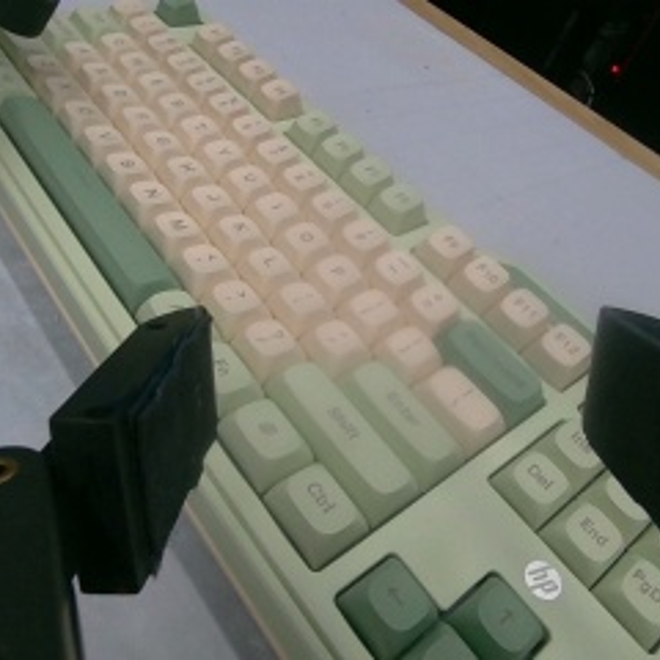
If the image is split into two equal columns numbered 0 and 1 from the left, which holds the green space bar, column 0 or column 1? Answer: column 0
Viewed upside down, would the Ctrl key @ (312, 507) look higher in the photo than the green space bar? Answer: yes
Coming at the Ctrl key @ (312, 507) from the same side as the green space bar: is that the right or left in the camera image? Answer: left
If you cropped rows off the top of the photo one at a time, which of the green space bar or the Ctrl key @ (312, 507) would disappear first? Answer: the green space bar
